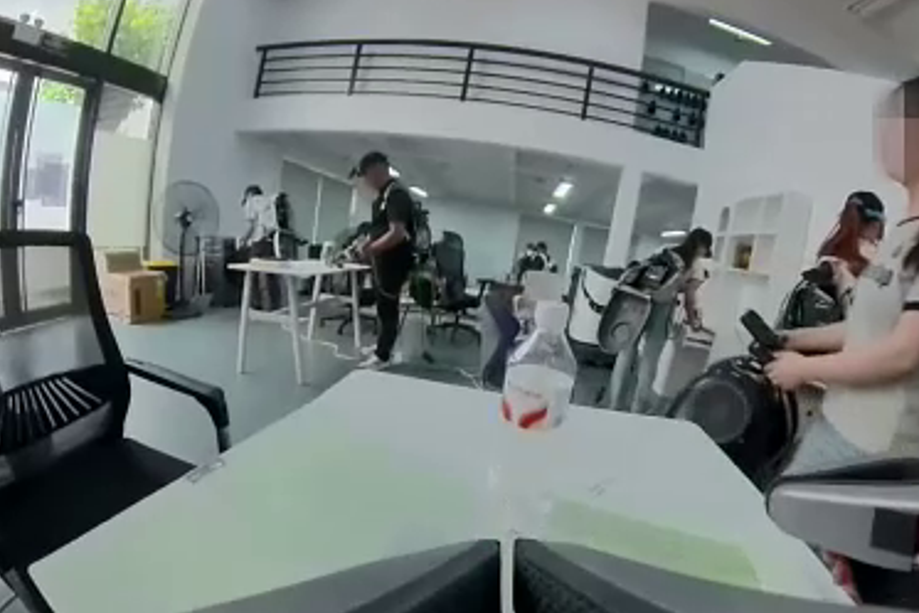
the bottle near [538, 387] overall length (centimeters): 12.6
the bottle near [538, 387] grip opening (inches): 2.7
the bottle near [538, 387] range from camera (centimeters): 35.9
